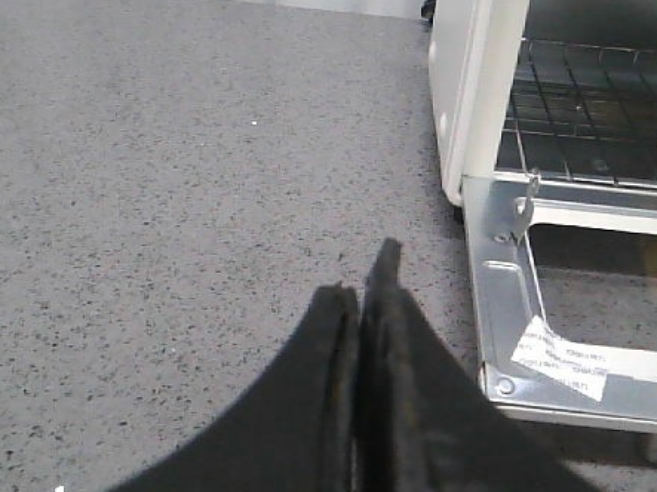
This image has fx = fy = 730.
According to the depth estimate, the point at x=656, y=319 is 0.382 metres from the camera.
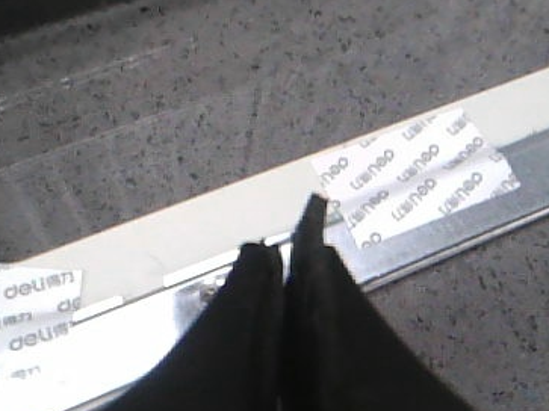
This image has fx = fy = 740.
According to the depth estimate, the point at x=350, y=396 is 0.075 metres from the camera.
